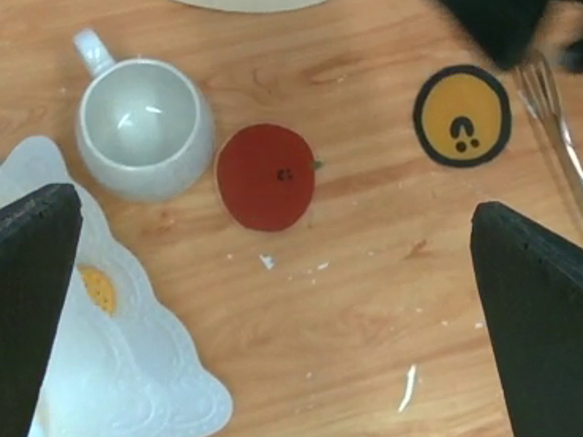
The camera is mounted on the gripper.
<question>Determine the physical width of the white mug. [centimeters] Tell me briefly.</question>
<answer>Approximately 8.5 centimeters.</answer>
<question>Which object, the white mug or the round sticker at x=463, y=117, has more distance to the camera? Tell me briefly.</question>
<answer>The round sticker is deeper.</answer>
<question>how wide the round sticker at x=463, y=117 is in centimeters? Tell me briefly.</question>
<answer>8.0 centimeters</answer>
